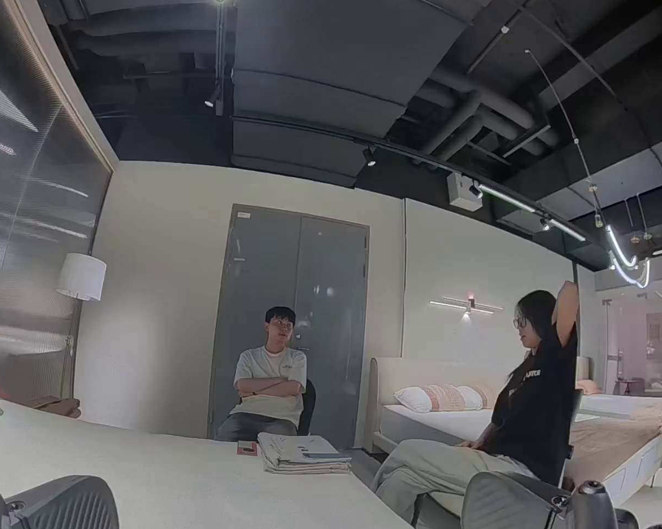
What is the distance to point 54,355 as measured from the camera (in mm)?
1778

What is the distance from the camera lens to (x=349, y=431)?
9.014ft

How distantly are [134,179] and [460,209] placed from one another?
3873mm

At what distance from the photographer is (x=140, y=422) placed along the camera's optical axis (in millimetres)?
2185

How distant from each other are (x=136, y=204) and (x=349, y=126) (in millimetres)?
2170

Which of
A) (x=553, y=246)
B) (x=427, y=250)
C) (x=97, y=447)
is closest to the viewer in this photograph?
(x=97, y=447)

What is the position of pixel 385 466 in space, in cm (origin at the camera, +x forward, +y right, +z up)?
(104.9, 24.1, -78.8)

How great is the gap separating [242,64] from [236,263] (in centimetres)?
176.1

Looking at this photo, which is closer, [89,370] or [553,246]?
[89,370]

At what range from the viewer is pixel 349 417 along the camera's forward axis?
109.67 inches

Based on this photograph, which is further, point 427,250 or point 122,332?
point 427,250

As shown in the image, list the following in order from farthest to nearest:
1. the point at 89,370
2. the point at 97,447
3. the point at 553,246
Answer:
the point at 553,246
the point at 89,370
the point at 97,447

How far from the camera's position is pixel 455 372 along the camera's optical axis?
119.43 inches

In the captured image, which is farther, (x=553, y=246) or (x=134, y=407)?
(x=553, y=246)

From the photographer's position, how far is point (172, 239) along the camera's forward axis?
2744 mm

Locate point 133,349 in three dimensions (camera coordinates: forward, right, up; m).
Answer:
(2.354, -1.789, -0.716)

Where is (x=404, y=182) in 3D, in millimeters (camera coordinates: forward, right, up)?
(3728, 907, 1015)

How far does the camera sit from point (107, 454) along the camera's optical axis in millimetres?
670

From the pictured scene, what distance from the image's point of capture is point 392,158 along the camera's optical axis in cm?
378.2

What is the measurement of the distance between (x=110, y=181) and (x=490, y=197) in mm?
4821

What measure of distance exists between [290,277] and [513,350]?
3005 millimetres

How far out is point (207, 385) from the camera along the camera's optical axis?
2.476 m

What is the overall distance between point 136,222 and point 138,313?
3.030ft
